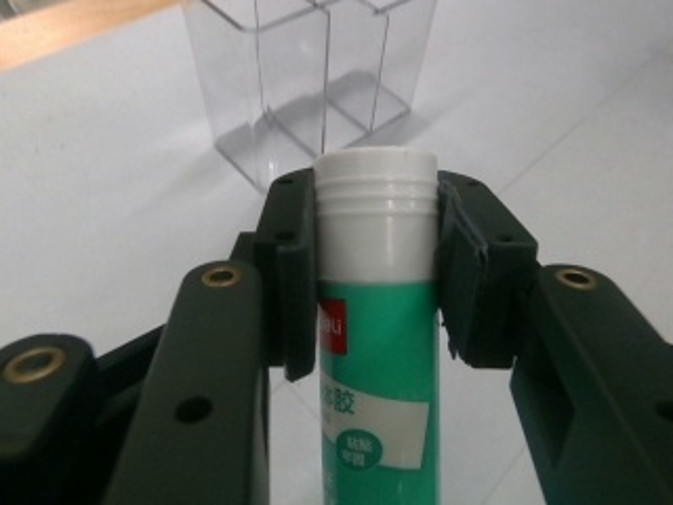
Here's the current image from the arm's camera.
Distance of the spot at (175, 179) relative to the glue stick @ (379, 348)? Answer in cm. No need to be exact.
21 cm
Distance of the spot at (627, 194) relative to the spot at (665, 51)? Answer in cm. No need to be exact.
19 cm
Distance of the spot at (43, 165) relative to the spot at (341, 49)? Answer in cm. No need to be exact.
19 cm
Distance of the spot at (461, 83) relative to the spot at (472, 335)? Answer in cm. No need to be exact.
29 cm
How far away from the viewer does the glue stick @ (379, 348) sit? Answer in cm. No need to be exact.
10 cm
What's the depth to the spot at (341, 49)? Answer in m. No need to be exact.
0.23 m
